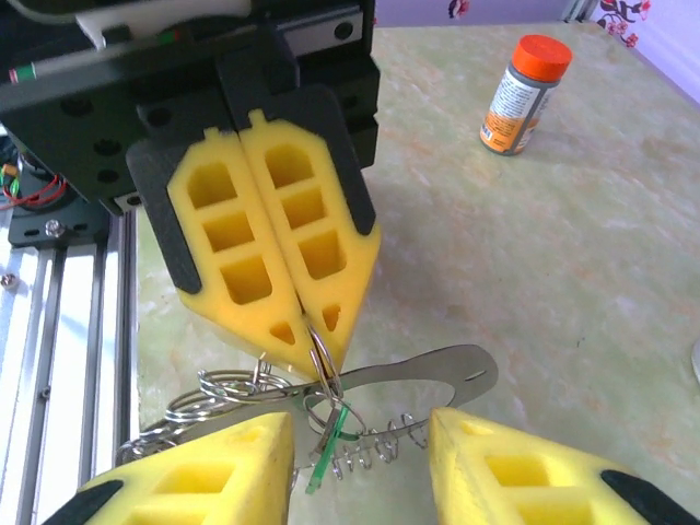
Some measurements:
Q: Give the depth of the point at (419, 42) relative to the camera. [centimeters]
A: Around 59.0 cm.
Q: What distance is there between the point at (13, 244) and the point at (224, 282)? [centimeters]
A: ~33.4 cm
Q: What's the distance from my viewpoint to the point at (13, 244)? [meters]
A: It's about 0.333 m away.
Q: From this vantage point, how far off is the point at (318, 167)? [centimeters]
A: Depth: 10.6 cm.
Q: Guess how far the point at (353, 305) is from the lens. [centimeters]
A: Close to 10.6 cm.
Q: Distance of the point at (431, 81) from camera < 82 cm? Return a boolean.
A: true
